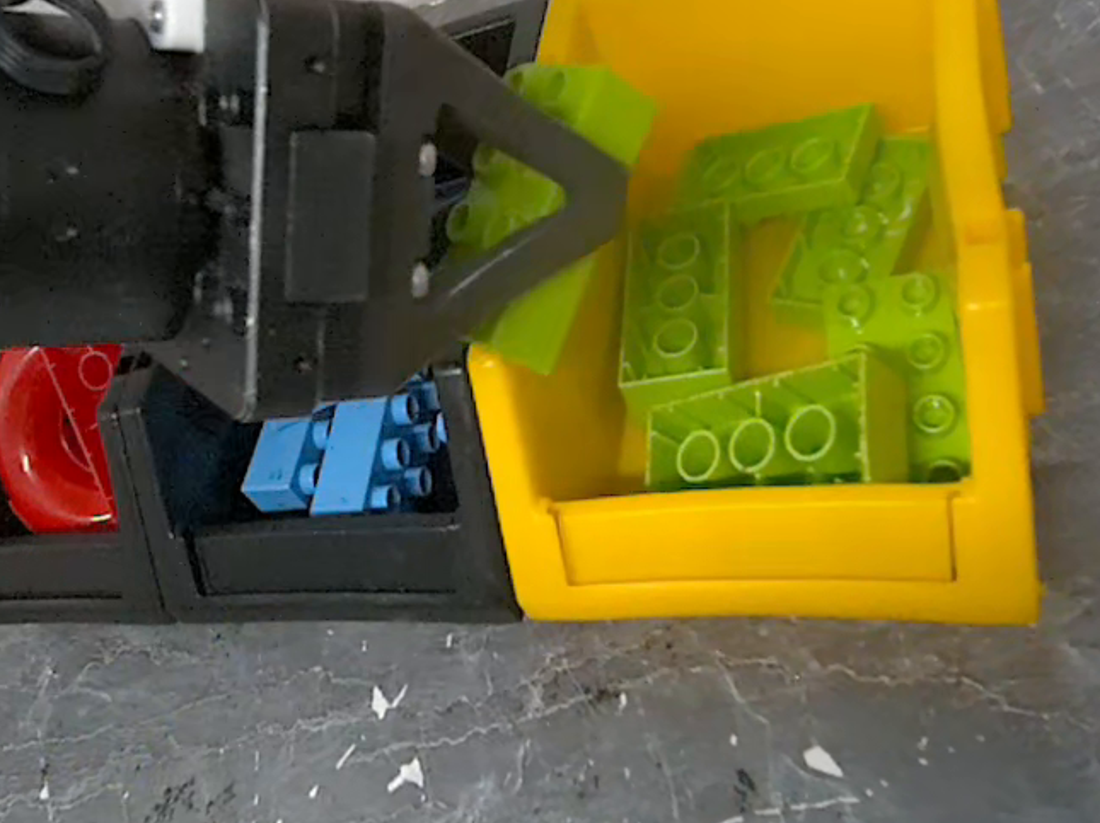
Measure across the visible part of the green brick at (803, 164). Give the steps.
Physical size ≈ 5.9 cm
Edge pixels: (678, 188), (872, 151)
Size in pixels = √((872 − 678)² + (188 − 151)²) = 197 px
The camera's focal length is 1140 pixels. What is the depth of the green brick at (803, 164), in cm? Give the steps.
Distance from the camera = focal length × physical size ÷ size in pixels = 1140 × 5.9 ÷ 197 = 34.1 cm
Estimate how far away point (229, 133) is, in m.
0.197
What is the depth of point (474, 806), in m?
0.306
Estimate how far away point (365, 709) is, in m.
0.340
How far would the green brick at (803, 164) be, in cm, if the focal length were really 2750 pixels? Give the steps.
Distance from the camera = focal length × physical size ÷ size in pixels = 2750 × 5.9 ÷ 197 = 82.4 cm
